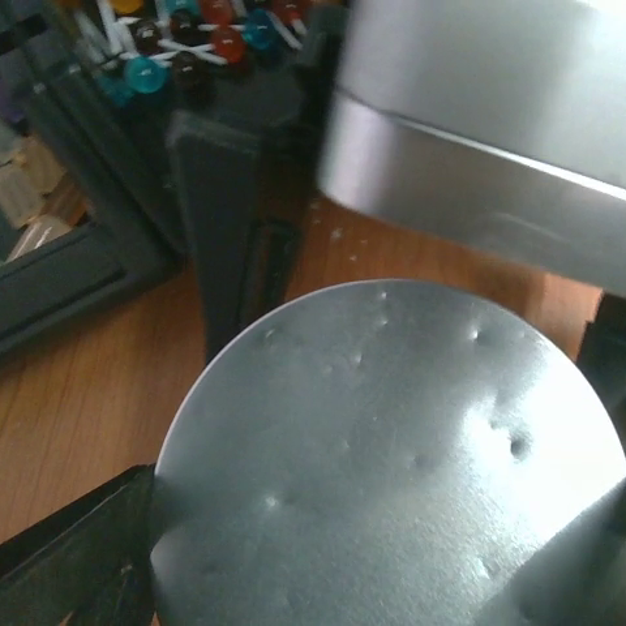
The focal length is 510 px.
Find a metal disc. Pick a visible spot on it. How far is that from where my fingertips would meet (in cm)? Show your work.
Where the fingertips would meet: pixel (392, 499), depth ≈ 9.5 cm
Metal disc: pixel (391, 457), depth ≈ 8.6 cm
Ahead = object depth − fingertip depth = 8.6 − 9.5 = -0.9 cm
Right of the fingertips ≈ 0.0 cm
Down from the fingertips ≈ -1.0 cm
Distance = √(ahead² + right² + down²) = √((-0.9)² + 0.0² + (-1.0)²) = 1.3 cm
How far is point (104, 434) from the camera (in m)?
0.188
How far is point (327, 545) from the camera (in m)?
0.083
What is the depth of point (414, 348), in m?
0.091
